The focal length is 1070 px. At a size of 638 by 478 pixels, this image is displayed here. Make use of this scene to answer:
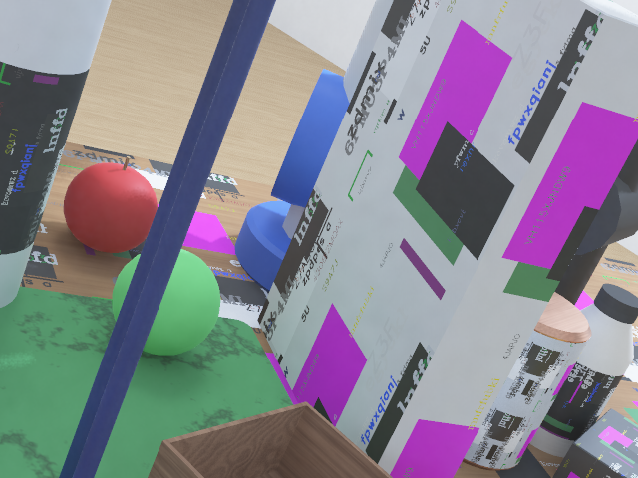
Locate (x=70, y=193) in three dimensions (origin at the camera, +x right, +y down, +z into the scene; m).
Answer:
(-0.173, -0.031, 0.738)

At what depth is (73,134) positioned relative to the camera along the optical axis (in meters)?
2.82

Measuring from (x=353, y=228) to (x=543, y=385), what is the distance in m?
0.15

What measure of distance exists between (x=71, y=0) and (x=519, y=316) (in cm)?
28.6

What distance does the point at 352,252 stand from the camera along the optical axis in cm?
65.1

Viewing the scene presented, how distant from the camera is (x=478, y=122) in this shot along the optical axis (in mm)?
558

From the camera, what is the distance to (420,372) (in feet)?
1.84

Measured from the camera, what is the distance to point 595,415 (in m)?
0.75

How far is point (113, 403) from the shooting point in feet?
1.28

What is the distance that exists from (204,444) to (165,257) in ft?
0.60

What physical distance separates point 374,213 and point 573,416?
0.732ft

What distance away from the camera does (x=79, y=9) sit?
561 mm

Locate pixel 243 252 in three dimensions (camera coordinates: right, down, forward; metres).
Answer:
(-0.058, 0.010, 0.822)

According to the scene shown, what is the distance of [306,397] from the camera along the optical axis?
667 millimetres

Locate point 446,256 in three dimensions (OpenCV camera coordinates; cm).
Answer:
(6.6, 0.9, 56.1)

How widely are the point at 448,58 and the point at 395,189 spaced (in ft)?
0.26

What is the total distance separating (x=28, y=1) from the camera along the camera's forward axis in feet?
1.79
